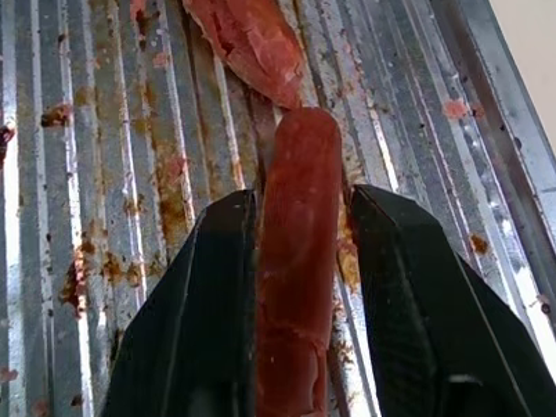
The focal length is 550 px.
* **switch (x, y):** No switch in this image.
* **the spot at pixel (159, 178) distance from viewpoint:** 13.9 cm.
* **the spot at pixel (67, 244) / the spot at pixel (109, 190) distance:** 1.6 cm.
